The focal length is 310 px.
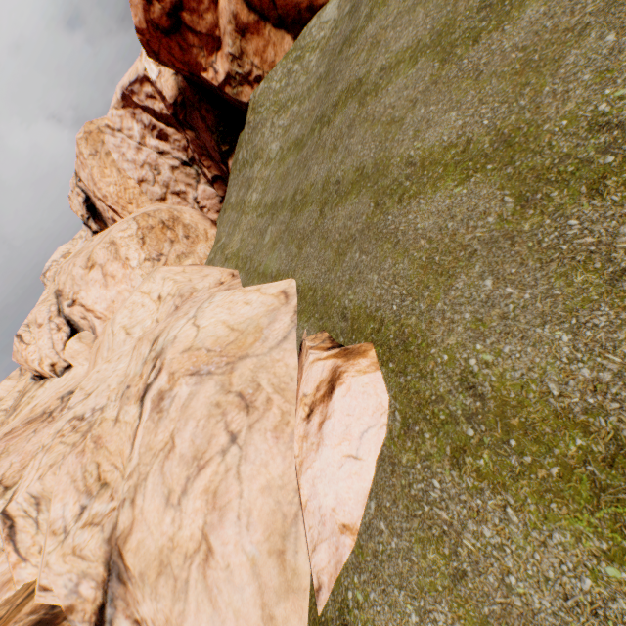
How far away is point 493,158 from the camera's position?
4367 mm

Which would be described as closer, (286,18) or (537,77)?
(537,77)

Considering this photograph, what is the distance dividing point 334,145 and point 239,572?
34.9ft

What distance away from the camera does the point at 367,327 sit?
5348 mm

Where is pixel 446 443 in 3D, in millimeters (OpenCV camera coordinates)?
(1469, 1437, 3443)

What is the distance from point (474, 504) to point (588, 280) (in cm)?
240

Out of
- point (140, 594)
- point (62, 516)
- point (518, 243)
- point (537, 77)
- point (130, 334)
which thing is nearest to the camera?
point (518, 243)

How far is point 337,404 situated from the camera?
4816 mm

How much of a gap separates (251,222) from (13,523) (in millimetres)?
15196

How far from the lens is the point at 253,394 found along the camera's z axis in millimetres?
7109

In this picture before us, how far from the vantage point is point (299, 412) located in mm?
5242

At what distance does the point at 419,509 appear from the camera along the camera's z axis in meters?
3.39

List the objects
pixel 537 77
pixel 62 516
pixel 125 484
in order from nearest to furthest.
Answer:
pixel 537 77 → pixel 125 484 → pixel 62 516

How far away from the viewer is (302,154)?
13.3 metres

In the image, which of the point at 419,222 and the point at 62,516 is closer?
the point at 419,222

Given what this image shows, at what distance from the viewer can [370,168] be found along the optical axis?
7234mm

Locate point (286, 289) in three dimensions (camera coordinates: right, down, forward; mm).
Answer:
(-788, -702, 9172)

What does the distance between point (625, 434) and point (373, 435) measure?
8.38 feet

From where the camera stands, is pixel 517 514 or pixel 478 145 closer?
pixel 517 514

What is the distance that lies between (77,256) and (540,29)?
3453 cm

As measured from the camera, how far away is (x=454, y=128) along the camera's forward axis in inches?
207

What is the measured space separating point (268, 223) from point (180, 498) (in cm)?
1172

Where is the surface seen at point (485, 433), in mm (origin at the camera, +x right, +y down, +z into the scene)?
(1762, 1233, 3195)
